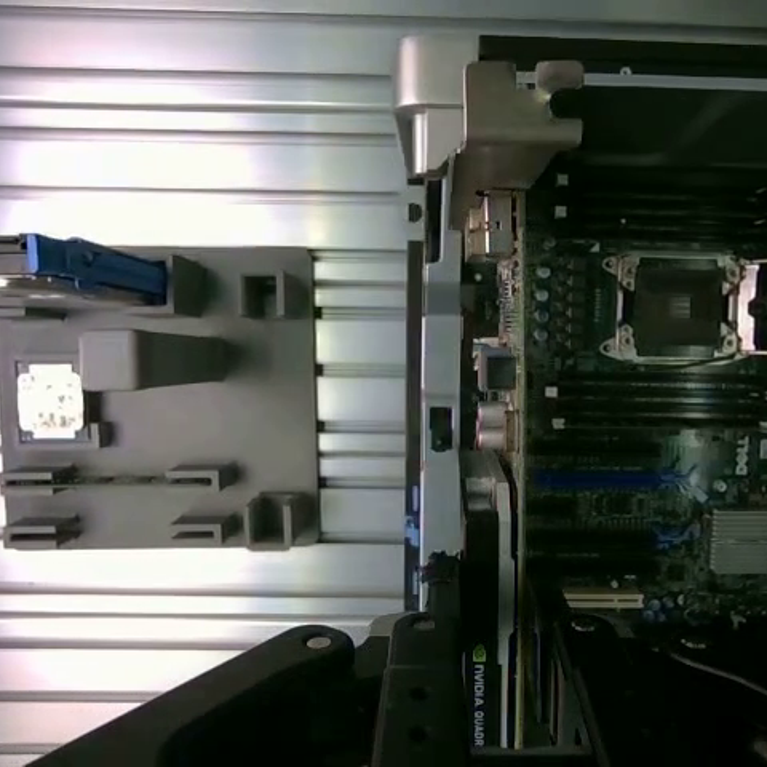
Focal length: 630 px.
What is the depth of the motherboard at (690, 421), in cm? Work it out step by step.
Real size ≈ 29.4 cm
Edge pixels: (688, 621), (694, 193)
Size in the image = √((694 - 688)² + (621 - 193)²) = 428 px
Distance from the camera = focal length × real size / size in the image = 630 × 29.4 / 428 = 43.3 cm
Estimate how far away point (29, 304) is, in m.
0.38
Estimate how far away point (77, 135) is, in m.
0.43
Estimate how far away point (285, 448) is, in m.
0.44
